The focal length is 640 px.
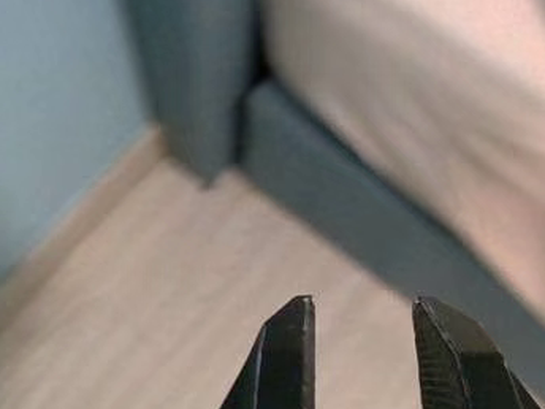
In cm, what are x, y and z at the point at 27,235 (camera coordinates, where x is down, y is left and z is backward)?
(3.8, 28.8, -77.7)

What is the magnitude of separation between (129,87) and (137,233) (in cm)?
19.7

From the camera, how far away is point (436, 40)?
465 millimetres

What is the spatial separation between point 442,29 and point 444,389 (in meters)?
0.415

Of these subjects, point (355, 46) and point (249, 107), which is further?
point (249, 107)

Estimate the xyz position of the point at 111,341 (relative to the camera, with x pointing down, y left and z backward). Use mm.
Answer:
(168, 195, -791)

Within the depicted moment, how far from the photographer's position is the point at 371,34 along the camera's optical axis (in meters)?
0.504

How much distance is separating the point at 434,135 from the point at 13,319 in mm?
573

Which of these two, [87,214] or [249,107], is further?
[87,214]

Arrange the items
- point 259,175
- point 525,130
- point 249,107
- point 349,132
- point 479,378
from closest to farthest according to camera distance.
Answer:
point 479,378, point 525,130, point 349,132, point 249,107, point 259,175

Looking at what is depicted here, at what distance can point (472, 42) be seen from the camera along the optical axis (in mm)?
447

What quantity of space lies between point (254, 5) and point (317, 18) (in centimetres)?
7.8

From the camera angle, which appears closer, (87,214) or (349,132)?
(349,132)

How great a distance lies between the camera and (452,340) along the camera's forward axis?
0.287 feet

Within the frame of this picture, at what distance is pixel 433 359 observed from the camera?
93 millimetres

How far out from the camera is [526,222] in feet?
1.599

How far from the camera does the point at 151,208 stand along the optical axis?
2.774ft

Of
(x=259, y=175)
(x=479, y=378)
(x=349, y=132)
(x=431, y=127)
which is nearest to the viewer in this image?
(x=479, y=378)

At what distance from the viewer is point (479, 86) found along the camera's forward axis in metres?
0.451

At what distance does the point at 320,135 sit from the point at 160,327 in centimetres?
32.9

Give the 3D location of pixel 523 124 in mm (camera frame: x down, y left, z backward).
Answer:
(-55, -174, -437)

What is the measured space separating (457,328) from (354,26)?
1.492 ft

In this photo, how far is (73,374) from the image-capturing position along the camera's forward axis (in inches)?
30.74
